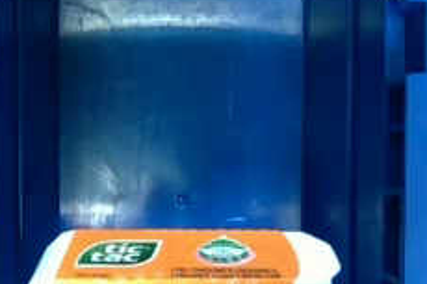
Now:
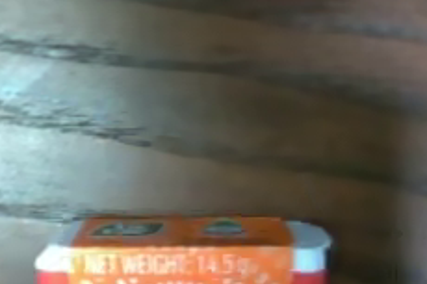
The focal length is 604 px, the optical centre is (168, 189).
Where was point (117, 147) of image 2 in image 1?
out of view
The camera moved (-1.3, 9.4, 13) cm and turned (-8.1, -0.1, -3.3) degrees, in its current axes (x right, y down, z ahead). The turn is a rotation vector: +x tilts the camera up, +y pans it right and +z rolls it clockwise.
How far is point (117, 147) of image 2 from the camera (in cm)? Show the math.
Match in image 1: out of view, so can't triangulate
Depth by eye ≈ 9.2 cm
